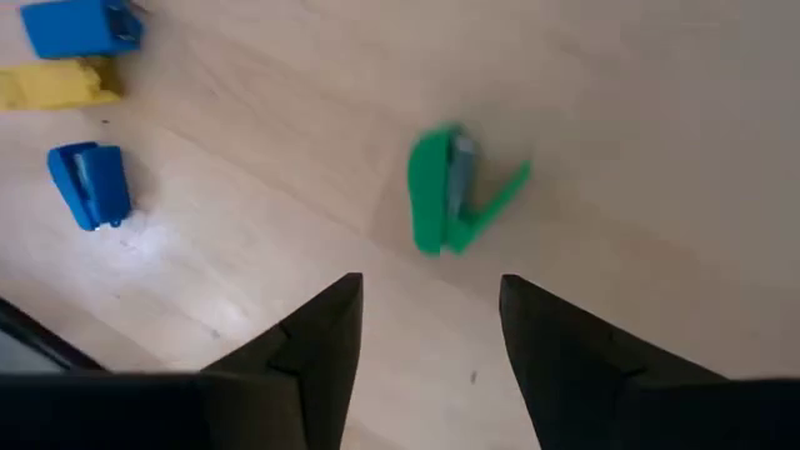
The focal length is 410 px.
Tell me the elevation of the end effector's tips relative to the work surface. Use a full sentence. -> To bring its tips level with the work surface, the hand must descend 3.4 cm.
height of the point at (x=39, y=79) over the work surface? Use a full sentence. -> The point at (x=39, y=79) is 2.3 cm above the work surface.
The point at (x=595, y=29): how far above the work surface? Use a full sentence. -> The point at (x=595, y=29) is 0.0 cm above the work surface.
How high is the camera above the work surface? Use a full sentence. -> The camera is 12.5 cm above the work surface.
